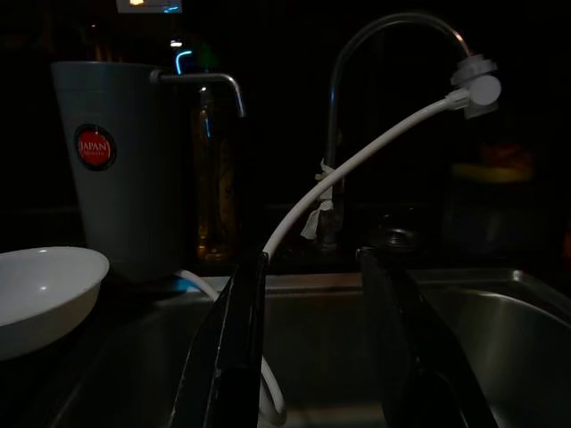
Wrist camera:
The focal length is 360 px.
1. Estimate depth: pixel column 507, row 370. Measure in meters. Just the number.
0.437
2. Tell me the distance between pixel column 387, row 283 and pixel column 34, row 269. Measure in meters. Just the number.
0.413
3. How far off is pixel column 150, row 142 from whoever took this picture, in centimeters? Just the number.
38.0
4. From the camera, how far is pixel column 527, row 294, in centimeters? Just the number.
44.8
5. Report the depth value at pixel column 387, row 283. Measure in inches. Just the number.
3.3
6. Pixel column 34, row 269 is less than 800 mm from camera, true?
yes
